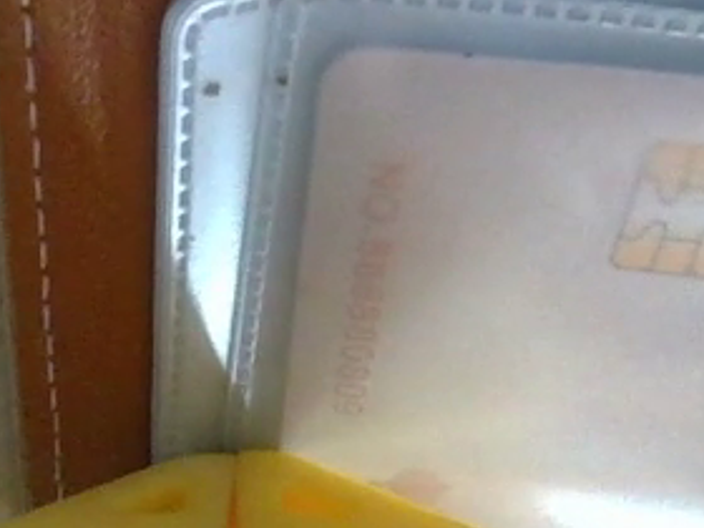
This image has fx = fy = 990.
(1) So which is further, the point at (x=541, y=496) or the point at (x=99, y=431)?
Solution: The point at (x=541, y=496).
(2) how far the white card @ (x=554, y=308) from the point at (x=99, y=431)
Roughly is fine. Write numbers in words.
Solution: Forty millimetres.
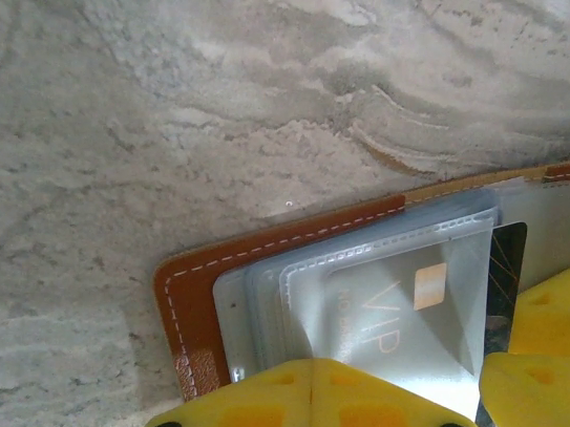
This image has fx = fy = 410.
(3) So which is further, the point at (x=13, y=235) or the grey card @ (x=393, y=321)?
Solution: The grey card @ (x=393, y=321).
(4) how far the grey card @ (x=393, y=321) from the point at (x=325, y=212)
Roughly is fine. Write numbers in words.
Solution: Thirty millimetres.
